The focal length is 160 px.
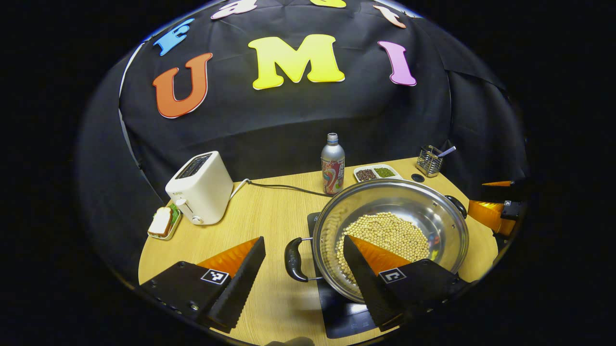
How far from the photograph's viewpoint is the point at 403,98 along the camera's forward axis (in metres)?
0.48

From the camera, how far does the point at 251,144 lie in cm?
53.1

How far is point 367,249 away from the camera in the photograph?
11.2cm

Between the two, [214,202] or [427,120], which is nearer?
[214,202]

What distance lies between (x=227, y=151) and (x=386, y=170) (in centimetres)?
58.2

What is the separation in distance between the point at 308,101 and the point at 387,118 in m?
0.34

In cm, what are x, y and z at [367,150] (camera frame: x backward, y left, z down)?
(-62.8, -26.7, -12.3)

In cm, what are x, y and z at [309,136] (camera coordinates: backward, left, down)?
(-55.3, -1.1, -16.3)

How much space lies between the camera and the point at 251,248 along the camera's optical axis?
4.48 inches

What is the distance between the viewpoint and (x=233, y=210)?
1.348ft

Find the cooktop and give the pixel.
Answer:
(344,315)

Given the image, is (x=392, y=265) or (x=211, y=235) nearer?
(x=392, y=265)

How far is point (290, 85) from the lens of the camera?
16.96 inches

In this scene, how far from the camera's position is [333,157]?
0.36 meters

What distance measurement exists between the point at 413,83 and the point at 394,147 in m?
0.37

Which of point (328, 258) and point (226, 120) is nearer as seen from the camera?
point (328, 258)

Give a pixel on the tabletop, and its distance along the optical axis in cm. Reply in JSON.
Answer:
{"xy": [260, 216], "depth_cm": 38.6}

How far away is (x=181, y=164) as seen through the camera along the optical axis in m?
0.51

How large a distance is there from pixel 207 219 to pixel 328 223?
0.33 metres

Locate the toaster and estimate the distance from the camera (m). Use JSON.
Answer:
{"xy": [200, 187], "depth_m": 0.309}
